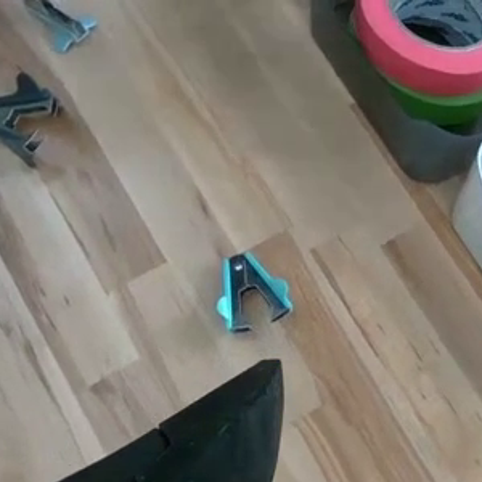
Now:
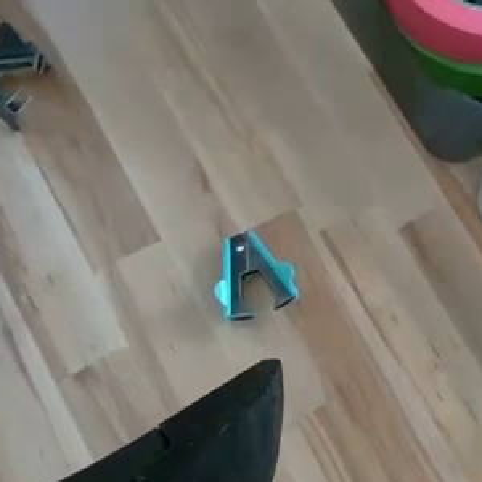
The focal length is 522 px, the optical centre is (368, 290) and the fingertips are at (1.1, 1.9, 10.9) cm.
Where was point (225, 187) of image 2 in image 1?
[223, 212]
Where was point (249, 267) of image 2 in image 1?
[247, 284]
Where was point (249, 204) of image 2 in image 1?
[245, 227]
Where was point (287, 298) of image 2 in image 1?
[282, 311]
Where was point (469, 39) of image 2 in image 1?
[438, 76]
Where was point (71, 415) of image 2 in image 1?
[90, 425]
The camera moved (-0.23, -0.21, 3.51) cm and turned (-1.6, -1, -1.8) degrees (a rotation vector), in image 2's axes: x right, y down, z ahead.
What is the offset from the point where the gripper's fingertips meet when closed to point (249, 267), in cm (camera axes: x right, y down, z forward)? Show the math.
Same point in image 1: (247, 284)
Lens distortion: small
With the camera's turn undone = (247, 284) rotated by (1.6, 1, 1.8) degrees = (257, 266)
Parallax in x = 257 - 249 = 8 px, too small to triangulate
Depth ≈ 31.4 cm
Right of the camera = (x - centre x) · depth / focal length = (249 - 368) · 31.4 / 522 = -7.2 cm
Down from the camera = (y - centre y) · depth / focal length = (267 - 290) · 31.4 / 522 = -1.4 cm
From the fingertips = (right, down, depth) - fingertips = (-7.2, -1.4, 31.4) - (1.1, 1.9, 10.9) = (-8.3, -3.3, 20.5) cm
Between the fingers? no
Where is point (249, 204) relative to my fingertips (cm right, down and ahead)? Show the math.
Same point in image 1: (245, 227)
Lens distortion: small
With the camera's turn undone = (245, 227) rotated by (1.6, 1, 1.8) degrees = (256, 209)
Parallax in x = 256 - 249 = 7 px, too small to triangulate
Depth ≈ 33.5 cm
Right of the camera = (x - centre x) · depth / focal length = (249 - 368) · 33.5 / 522 = -7.6 cm
Down from the camera = (y - centre y) · depth / focal length = (204 - 290) · 33.5 / 522 = -5.5 cm
From the fingertips = (right, down, depth) - fingertips = (-7.6, -5.5, 33.5) - (1.1, 1.9, 10.9) = (-8.7, -7.4, 22.6) cm
Between the fingers? no
